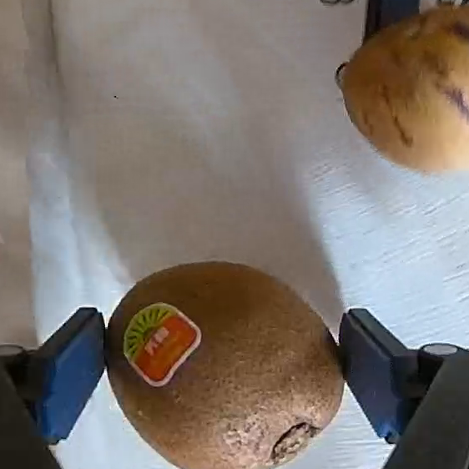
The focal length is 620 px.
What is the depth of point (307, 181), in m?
0.20
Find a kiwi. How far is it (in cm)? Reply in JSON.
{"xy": [237, 384], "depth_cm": 13.1}
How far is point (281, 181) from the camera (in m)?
0.20
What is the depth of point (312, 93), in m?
0.21
